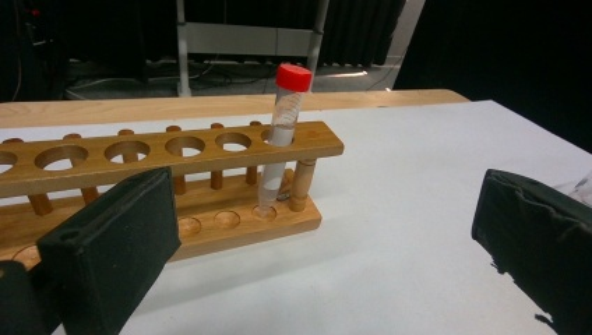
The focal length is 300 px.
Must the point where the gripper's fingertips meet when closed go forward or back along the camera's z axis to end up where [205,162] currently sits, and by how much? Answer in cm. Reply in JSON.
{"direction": "forward", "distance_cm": 6.1}

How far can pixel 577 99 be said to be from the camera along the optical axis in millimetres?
857

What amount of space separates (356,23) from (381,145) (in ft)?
7.209

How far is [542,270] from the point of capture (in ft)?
0.203

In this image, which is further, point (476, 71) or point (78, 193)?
point (476, 71)

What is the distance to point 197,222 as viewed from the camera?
0.228 meters

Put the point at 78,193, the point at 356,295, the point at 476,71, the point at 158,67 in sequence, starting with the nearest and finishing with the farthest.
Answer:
the point at 356,295, the point at 78,193, the point at 476,71, the point at 158,67

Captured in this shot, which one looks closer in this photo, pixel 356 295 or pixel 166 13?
pixel 356 295

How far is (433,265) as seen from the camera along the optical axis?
0.818ft

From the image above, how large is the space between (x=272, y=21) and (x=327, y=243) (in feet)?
6.673

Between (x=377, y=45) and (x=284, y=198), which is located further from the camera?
(x=377, y=45)

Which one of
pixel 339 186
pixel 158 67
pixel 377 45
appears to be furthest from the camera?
pixel 377 45

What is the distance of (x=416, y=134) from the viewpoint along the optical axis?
17.05 inches

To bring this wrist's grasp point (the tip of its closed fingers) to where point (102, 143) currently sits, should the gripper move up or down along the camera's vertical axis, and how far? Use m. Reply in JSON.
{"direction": "up", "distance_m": 0.022}

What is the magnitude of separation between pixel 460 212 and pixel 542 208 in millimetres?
278

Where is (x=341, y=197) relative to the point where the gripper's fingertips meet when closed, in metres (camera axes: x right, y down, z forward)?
(0.035, 0.021, 0.185)

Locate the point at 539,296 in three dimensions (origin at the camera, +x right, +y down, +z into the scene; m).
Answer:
(0.050, 0.027, 0.062)

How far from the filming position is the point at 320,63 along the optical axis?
2.378 metres

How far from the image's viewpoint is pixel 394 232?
27.3 cm

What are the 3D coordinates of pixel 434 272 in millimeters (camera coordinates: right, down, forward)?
(112, 85, 244)

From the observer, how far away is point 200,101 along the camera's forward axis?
44.6 cm

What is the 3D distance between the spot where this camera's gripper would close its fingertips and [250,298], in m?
0.125

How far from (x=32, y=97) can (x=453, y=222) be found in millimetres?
1466

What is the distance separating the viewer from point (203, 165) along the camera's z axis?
0.574ft

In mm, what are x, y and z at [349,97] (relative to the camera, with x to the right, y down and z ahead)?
(97, -128, 548)

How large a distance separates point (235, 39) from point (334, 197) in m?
1.555
